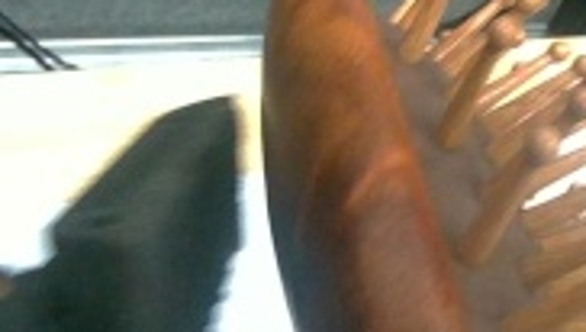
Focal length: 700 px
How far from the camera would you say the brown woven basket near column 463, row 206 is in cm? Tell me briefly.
I can't tell, because I don't see any brown woven basket.
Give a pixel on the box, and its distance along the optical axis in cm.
No box in view, so I can't say.
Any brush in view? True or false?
True.
